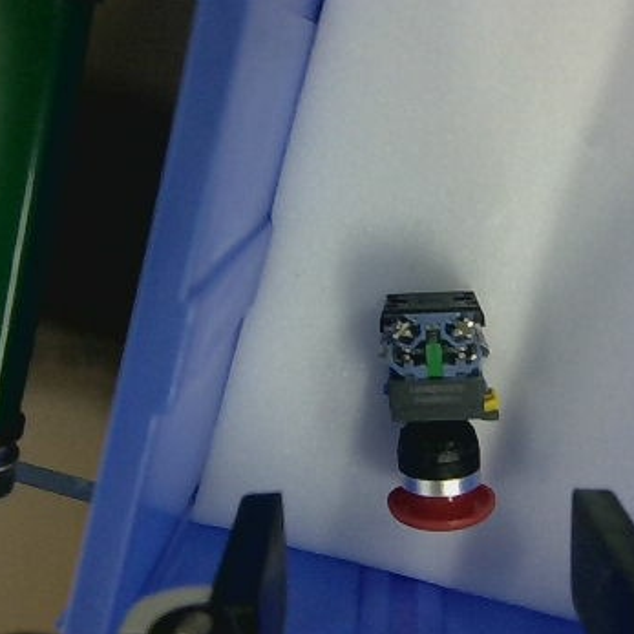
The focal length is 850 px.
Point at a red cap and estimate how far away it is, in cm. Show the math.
Position in the image: (430, 514)
Edges: (390, 511), (494, 506)
Apparent size = sqrt((494 - 390)^2 + (511 - 506)^2) = 104 px
Real size: about 3.6 cm
Depth = focal length * real size / apparent size = 850 * 3.6 / 104 = 29.4 cm
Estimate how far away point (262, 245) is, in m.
0.298
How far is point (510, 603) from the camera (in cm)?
33.9
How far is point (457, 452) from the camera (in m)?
0.290
